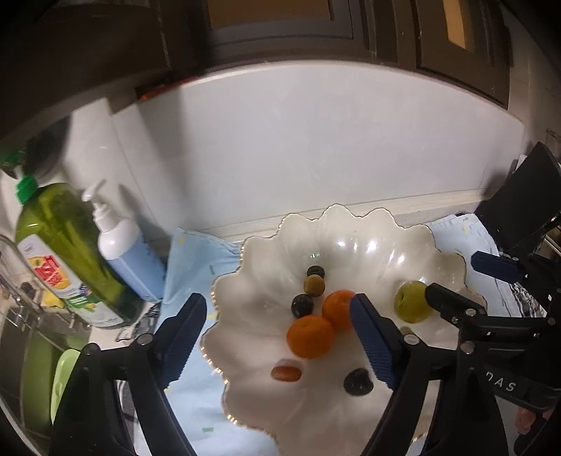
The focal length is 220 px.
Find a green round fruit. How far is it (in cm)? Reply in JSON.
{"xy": [411, 306], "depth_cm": 18.6}
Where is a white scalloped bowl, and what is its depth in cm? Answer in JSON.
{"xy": [354, 241], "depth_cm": 26.9}
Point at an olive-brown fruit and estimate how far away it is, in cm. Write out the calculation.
Pixel: (314, 284)
Opposite edges: (304, 280), (324, 290)
Size in the image = √((324 − 304)² + (290 − 280)²) = 22 px
Real size ≈ 2.6 cm
Distance = focal length × real size ÷ size in the image = 220 × 2.6 ÷ 22 = 26.0 cm
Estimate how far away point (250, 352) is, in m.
0.193
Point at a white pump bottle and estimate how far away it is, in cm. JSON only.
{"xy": [123, 245], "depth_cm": 19.9}
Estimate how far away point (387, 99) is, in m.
0.188
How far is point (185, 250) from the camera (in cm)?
26.9
